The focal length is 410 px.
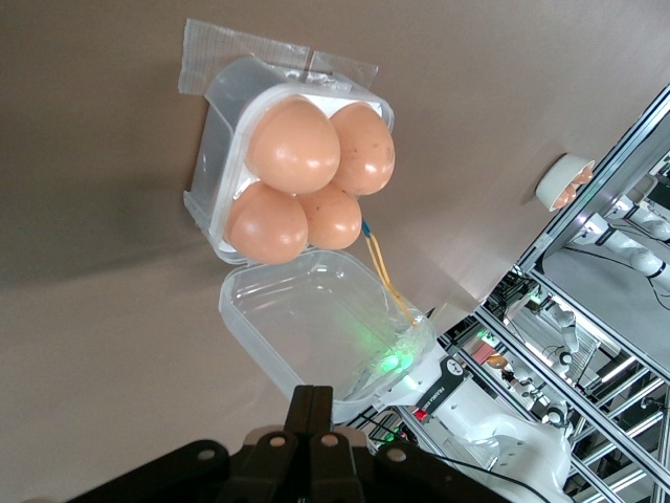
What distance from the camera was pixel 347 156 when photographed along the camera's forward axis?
20.5 centimetres

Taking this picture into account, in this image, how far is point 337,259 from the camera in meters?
0.28

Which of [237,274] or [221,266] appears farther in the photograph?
[221,266]

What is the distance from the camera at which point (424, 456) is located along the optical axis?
110 mm

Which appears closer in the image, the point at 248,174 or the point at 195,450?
the point at 195,450

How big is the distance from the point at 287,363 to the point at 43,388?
153 mm

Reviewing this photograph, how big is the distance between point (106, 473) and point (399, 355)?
309 mm

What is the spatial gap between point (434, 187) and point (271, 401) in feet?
1.20

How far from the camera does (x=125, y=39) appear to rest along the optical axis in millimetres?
149

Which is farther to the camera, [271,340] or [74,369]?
[74,369]

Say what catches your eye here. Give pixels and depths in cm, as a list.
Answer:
- filled box (215,226): 19.9 cm
- lid (314,324): 24.6 cm

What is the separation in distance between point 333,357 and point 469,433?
2.194ft

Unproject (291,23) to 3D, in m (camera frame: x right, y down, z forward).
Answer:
(-0.022, -0.110, 0.191)

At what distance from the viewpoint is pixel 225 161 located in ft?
0.59

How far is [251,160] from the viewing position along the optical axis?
179mm

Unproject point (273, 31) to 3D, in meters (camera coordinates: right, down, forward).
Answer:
(-0.030, -0.104, 0.188)

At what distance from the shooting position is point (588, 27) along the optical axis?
0.44 m

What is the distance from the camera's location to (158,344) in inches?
11.38
